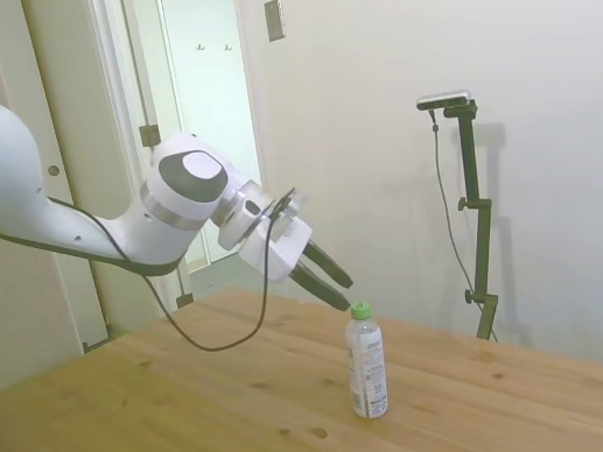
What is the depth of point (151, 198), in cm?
57.3
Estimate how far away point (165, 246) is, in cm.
60.2
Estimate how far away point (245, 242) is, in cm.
61.1
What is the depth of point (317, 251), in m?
0.741
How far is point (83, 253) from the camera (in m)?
0.567
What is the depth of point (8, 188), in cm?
43.5
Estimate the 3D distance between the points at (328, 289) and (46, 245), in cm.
36.1
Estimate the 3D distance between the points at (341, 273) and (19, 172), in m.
0.466
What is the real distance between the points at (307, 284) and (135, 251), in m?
0.235
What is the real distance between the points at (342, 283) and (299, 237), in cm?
10.7
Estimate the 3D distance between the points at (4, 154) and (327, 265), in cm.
46.4
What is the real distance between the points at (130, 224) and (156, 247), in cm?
4.7
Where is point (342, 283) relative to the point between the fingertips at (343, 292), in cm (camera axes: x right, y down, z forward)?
0.2, -1.0, 3.9
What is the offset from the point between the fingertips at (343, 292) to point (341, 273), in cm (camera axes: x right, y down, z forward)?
0.0, -2.7, 3.5
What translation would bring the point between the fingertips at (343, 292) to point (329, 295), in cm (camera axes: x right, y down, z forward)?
-2.5, -0.3, -5.0
